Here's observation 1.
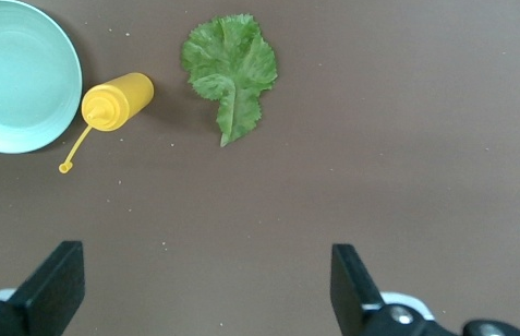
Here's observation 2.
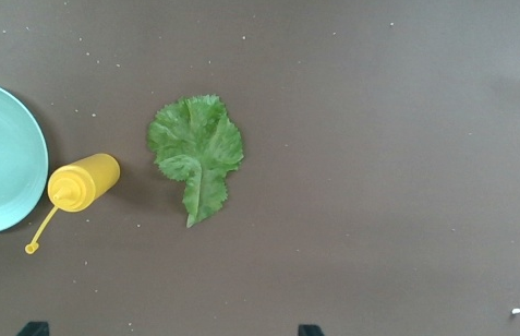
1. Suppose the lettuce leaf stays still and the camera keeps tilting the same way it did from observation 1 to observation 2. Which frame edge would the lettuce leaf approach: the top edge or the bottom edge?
the bottom edge
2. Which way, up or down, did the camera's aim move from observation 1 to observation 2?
up
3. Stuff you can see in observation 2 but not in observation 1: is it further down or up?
up
